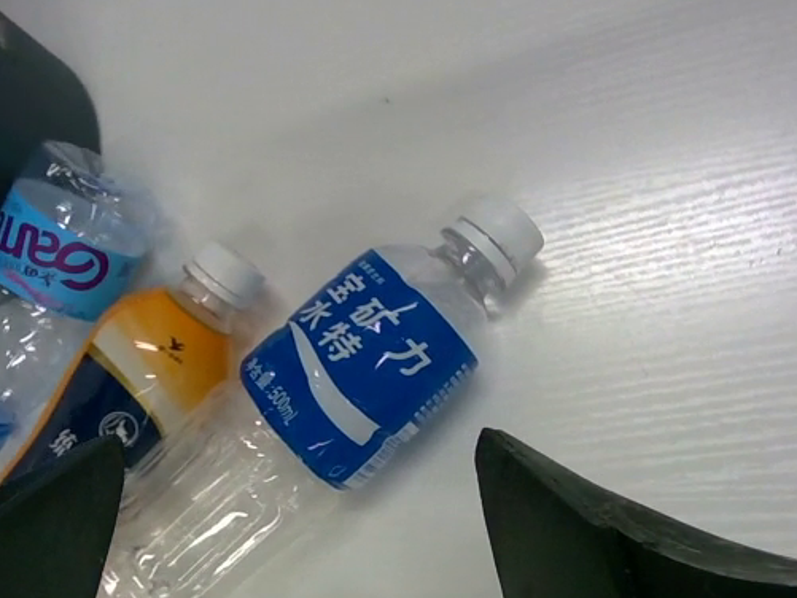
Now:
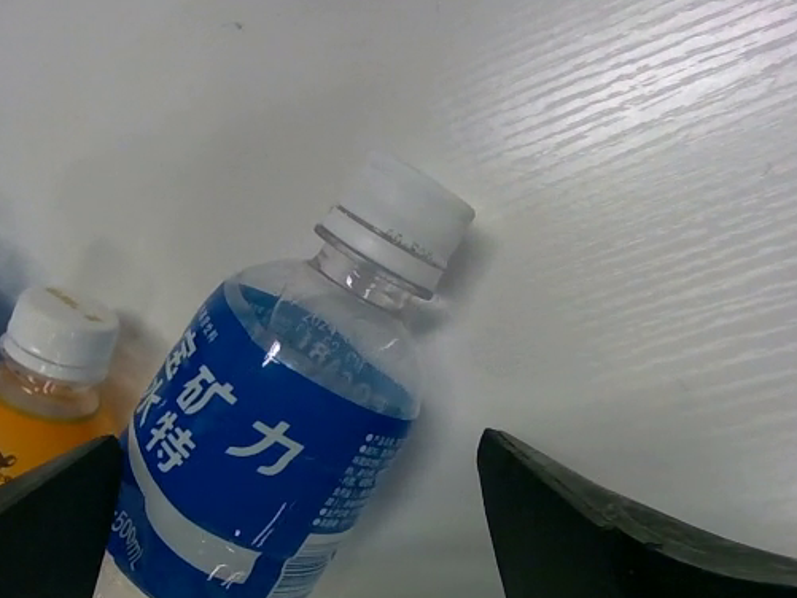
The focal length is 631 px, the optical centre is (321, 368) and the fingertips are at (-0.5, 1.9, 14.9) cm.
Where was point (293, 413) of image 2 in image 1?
[432, 338]
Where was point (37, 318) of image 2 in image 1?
[217, 253]
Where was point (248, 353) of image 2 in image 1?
[404, 294]
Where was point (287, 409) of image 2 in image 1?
[429, 335]
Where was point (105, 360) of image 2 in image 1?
[250, 297]
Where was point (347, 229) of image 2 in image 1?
[469, 233]
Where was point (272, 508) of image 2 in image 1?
[398, 397]
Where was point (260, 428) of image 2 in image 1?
[409, 343]
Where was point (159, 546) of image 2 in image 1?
[314, 409]
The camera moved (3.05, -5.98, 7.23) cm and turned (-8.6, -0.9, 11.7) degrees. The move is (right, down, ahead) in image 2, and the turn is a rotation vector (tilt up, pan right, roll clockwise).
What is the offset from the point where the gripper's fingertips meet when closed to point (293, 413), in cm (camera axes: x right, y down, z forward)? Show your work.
In image 1: (432, 338)
Lens distortion: small
With the camera's turn undone = (432, 338) rotated by (8.6, 0.9, -11.7) degrees = (426, 218)
Parallax in y = 218 − 413 = -195 px
Pixels from centre = 218 − 368 = -150 px
Depth = (focal length × move down − pixels from centre × move ahead) ÷ parallax = (631 × (-5.98) − (-150) × 7.23) ÷ (-195) = (-3773.38 − (-1084.5)) ÷ (-195) = -2688.88 ÷ (-195) = 13.8 cm
Right of the camera = (x − centre x) × depth ÷ focal length = (293 − 321) × 13.8 ÷ 631 = -0.6 cm
Down from the camera = (y − centre y) × depth ÷ focal length = (413 − 368) × 13.8 ÷ 631 = 1.0 cm
From the fingertips = (right, down, depth) − fingertips = (-0.6, 1.0, 13.8) − (-0.5, 1.9, 14.9) = (-0.1, -0.9, -1.1) cm
Between the fingers? maybe
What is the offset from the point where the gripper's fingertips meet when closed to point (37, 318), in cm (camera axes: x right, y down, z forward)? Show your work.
In image 1: (217, 253)
Lens distortion: small
With the camera's turn undone = (217, 253) rotated by (8.6, 0.9, -11.7) degrees = (192, 177)
Parallax in x = 192 − 37 = 155 px
Pixels from centre = 192 − 321 = -129 px
Depth = (focal length × move right − pixels from centre × move ahead) ÷ parallax = (631 × 3.05 − (-129) × 7.23) ÷ 155 = (1924.55 − (-932.67)) ÷ 155 = 2857.22 ÷ 155 = 18.4 cm
Right of the camera = (x − centre x) × depth ÷ focal length = (37 − 321) × 18.4 ÷ 631 = -8.3 cm
Down from the camera = (y − centre y) × depth ÷ focal length = (318 − 368) × 18.4 ÷ 631 = -1.5 cm
From the fingertips = (right, down, depth) − fingertips = (-8.3, -1.5, 18.4) − (-0.5, 1.9, 14.9) = (-7.8, -3.4, 3.5) cm
Between the fingers? no
